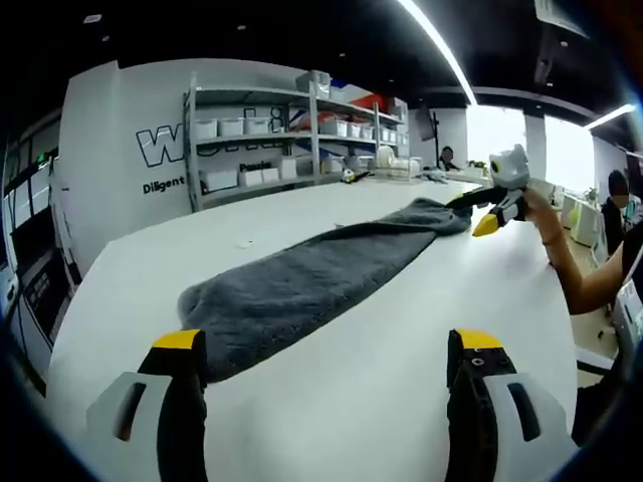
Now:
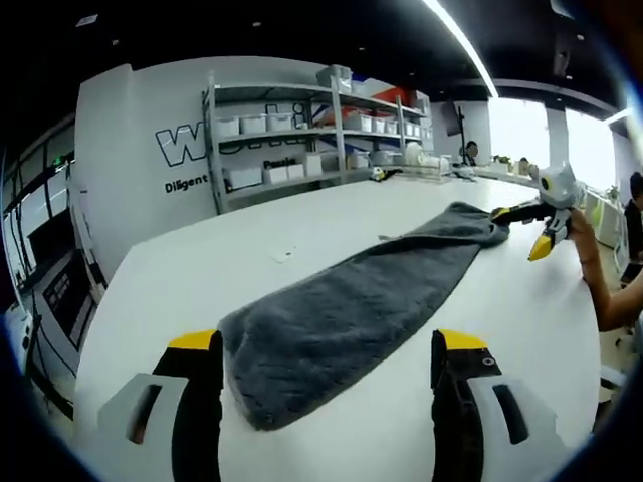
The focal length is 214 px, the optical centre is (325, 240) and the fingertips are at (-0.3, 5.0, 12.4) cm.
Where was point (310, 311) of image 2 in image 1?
[260, 282]
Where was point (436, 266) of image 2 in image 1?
[388, 248]
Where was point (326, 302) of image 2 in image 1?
[275, 276]
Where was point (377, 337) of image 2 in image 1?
[318, 302]
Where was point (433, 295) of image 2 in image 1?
[380, 271]
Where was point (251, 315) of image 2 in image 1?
[207, 286]
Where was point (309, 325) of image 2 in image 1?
[257, 293]
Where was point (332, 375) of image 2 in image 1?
[271, 331]
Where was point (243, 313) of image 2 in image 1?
[202, 285]
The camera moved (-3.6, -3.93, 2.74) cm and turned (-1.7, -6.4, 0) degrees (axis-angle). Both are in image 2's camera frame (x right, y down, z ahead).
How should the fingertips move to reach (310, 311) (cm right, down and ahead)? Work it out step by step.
In image 1: (260, 282)
Lens distortion: small
With the camera's turn undone = (260, 282) rotated by (1.7, 6.4, 0) degrees = (286, 274)
Parallax in y = 274 - 311 = -37 px
Pixels from centre = 274 - 240 = 34 px
Depth = (focal length * move down - pixels from centre * move ahead) / parallax = (214 * (-3.93) - 34 * 2.74) / (-37) = (-841.02 - 93.16) / (-37) = -934.18 / (-37) = 25.2 cm
Right of the camera ~ -1.8 cm
Down from the camera ~ 8.7 cm
Offset = (right, down, depth) - fingertips = (-1.8, 8.7, 25.2) - (-0.3, 5.0, 12.4) = (-1.5, 3.7, 12.8) cm
Between the fingers? no
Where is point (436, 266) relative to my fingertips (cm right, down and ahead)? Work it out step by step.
In image 1: (388, 248)
Lens distortion: too large to triangulate
Estimated depth ~ 31.3 cm
Right of the camera ~ 18.1 cm
Down from the camera ~ 4.2 cm
Offset = (right, down, depth) - fingertips = (18.1, 4.2, 31.3) - (-0.3, 5.0, 12.4) = (18.4, -0.8, 18.9) cm
Between the fingers? no
